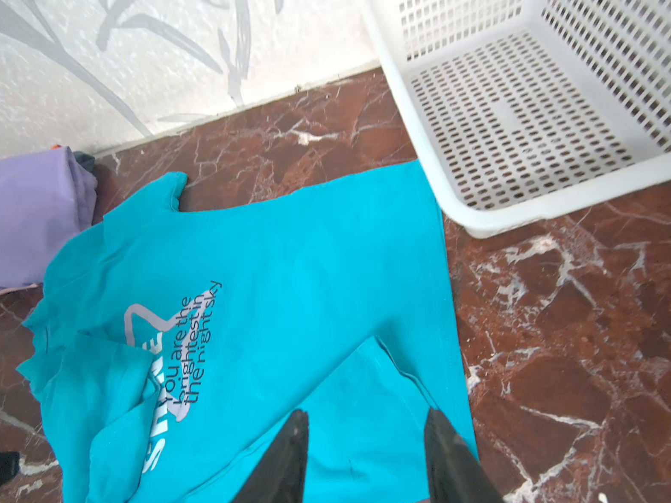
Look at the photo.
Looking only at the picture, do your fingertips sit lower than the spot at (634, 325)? yes
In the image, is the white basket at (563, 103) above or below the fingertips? above
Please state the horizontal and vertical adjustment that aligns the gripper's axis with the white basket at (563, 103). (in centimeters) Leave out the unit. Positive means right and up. (24.2, 8.6)
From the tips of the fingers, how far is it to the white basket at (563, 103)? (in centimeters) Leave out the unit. 41.1
